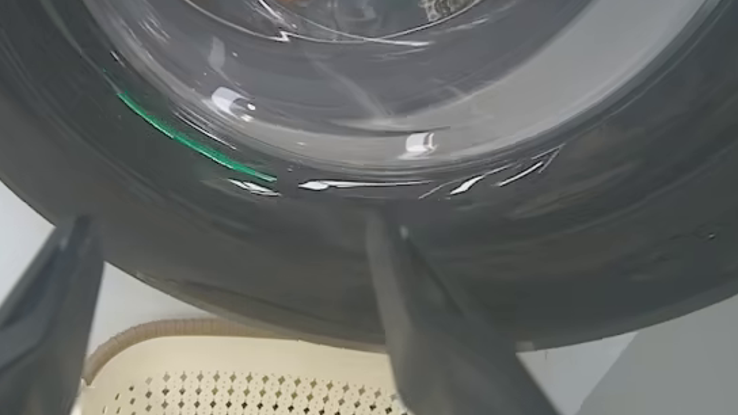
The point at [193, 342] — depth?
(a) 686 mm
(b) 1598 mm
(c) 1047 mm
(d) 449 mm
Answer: (d)
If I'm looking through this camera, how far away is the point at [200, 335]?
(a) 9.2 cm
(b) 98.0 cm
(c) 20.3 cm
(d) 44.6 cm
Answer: (d)
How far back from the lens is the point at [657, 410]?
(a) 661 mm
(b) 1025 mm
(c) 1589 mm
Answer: (a)
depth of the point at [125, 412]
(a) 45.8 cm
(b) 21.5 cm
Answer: (a)
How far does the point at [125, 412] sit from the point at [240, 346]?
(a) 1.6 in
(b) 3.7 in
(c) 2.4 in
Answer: (b)
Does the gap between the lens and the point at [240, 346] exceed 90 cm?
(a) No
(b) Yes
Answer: (a)
